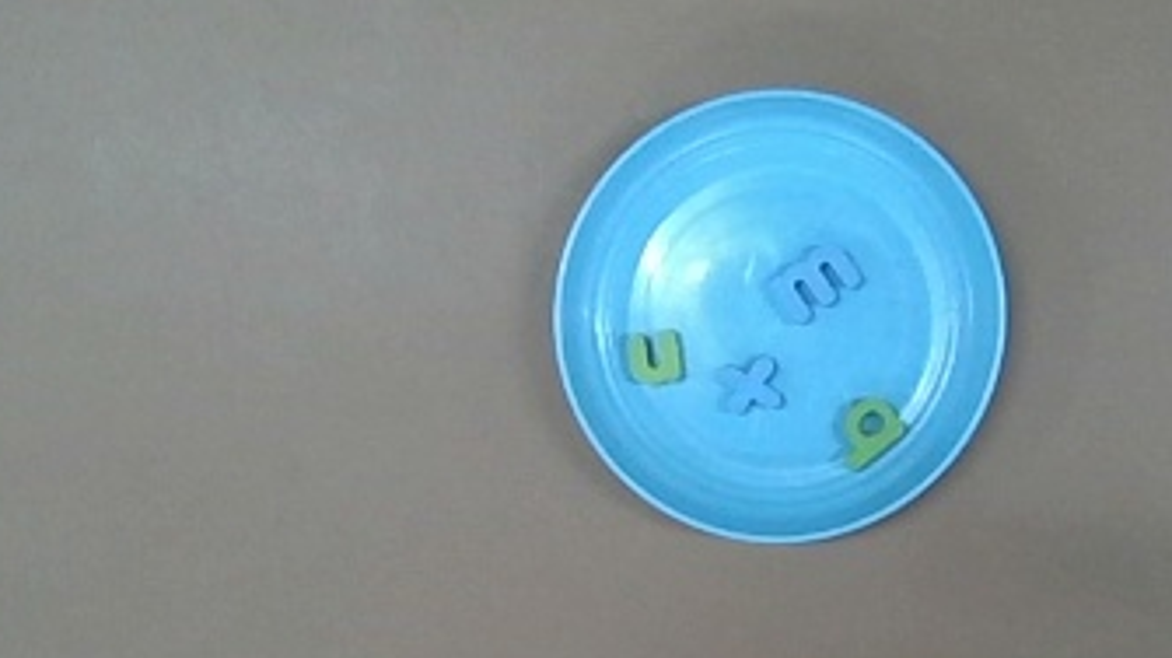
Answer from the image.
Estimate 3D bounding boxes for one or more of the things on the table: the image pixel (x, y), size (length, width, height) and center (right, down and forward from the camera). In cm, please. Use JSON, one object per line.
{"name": "blue plate", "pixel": [781, 316], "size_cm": [19.5, 19.5, 2.0], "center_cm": [8.7, -0.4, 61.5]}

